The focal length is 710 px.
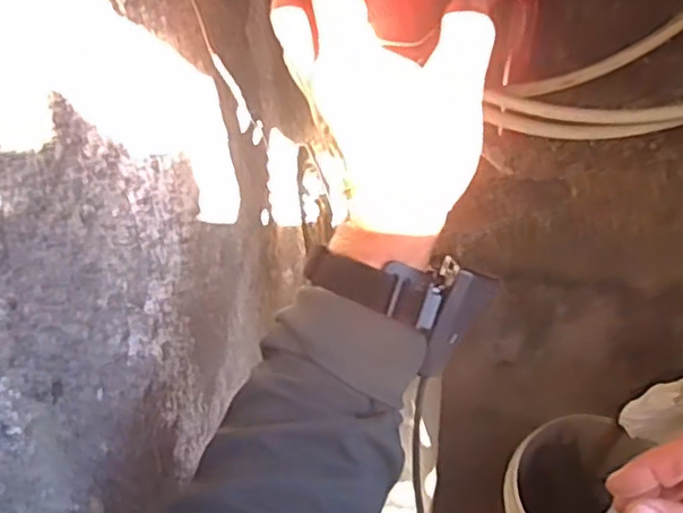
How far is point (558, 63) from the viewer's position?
38.48 inches

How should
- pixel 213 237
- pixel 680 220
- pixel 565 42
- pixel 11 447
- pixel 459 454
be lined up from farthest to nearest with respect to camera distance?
pixel 459 454 → pixel 680 220 → pixel 565 42 → pixel 213 237 → pixel 11 447

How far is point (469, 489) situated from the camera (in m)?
1.566

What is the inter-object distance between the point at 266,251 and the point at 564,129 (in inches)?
16.03

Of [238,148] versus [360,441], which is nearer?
[360,441]

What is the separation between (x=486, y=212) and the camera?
4.054 ft

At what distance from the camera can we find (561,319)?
1409mm

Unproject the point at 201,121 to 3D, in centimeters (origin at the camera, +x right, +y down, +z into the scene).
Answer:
(-11.5, -10.8, 60.4)

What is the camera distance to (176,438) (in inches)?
21.75

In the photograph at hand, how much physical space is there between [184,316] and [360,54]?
275 millimetres

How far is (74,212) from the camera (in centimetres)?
37.8

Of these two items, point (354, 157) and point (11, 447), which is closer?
point (11, 447)

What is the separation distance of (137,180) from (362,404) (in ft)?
0.713

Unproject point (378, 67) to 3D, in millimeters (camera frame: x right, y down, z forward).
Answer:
(20, -97, 386)

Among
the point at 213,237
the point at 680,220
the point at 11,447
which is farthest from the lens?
the point at 680,220

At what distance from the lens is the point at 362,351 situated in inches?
14.19

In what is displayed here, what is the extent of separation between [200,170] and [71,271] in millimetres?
245

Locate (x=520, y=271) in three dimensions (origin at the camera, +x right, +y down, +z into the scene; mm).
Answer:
(341, 32, 1343)

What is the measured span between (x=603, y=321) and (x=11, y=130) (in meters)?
1.275

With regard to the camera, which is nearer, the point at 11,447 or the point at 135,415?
the point at 11,447

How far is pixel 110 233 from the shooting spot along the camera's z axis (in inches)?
16.76

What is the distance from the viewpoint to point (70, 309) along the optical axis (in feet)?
1.225

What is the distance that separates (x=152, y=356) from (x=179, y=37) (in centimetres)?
23.4
